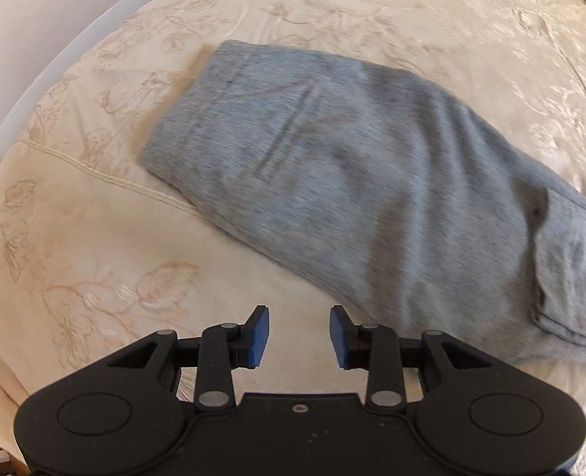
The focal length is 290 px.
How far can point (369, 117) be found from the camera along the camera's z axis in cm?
23.7

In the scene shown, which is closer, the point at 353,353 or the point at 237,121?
the point at 353,353

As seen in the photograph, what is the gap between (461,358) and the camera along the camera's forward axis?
7.5 centimetres

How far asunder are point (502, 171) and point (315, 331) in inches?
9.31

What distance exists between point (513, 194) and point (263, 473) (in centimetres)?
30.4

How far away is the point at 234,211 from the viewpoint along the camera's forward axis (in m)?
0.228

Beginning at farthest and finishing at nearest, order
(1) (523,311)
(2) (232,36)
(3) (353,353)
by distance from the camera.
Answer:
(2) (232,36), (1) (523,311), (3) (353,353)

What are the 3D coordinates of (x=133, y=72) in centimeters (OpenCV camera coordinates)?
(-20.8, -21.6, 29.7)

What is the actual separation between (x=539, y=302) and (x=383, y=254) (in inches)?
6.29

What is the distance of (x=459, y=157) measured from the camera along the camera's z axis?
0.759 feet

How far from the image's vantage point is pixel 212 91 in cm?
25.6

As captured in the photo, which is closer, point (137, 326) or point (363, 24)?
point (137, 326)

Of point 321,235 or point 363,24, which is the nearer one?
point 321,235

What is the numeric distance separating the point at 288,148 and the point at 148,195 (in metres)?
0.129

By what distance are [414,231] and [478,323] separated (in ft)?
0.298

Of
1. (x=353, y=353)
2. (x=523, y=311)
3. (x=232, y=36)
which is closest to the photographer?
(x=353, y=353)

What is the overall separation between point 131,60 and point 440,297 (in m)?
0.458

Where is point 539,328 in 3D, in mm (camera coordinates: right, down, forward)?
(220, 79, 184)

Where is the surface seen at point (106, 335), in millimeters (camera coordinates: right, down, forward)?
(-153, 78, 195)

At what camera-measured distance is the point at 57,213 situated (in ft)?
0.763

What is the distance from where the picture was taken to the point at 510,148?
0.234 metres

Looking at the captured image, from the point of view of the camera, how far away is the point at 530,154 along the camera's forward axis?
0.826 ft

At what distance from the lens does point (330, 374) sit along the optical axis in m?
0.189
